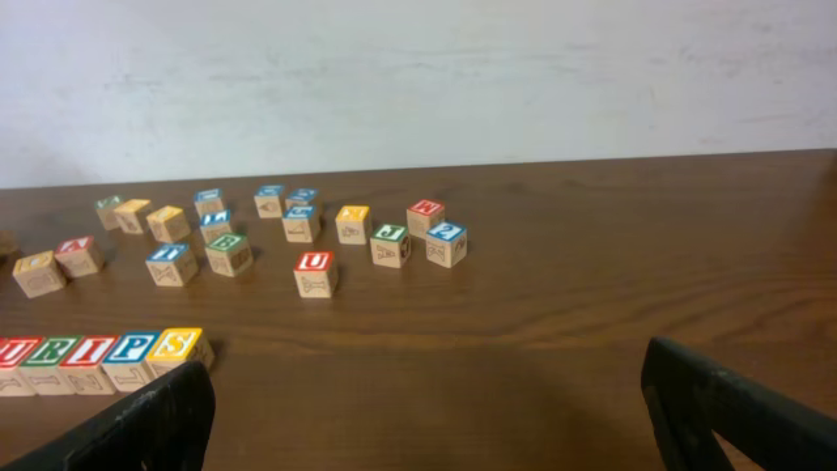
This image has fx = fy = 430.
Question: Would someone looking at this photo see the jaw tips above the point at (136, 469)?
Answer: yes

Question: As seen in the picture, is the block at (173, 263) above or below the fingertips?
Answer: above

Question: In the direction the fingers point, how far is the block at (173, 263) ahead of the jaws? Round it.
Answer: 28 centimetres

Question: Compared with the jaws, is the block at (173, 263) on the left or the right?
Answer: left

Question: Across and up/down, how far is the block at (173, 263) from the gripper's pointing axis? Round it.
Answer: left 23 centimetres / down 12 centimetres

